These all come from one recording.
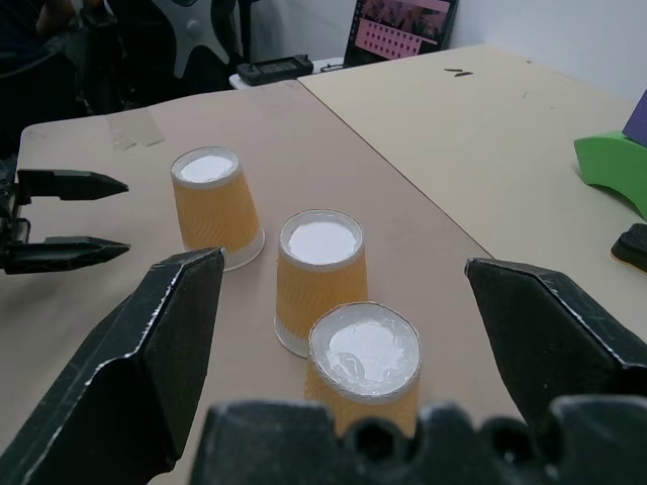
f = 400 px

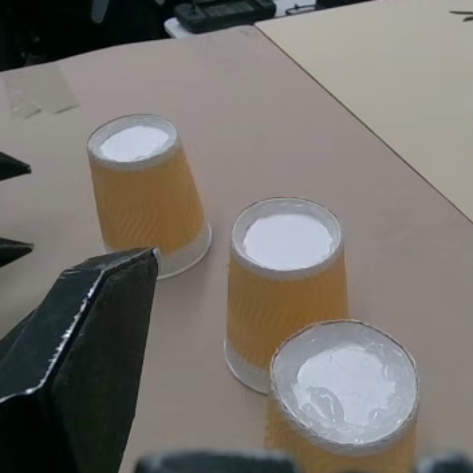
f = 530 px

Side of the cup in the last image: left.
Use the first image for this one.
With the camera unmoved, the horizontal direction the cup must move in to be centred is right.
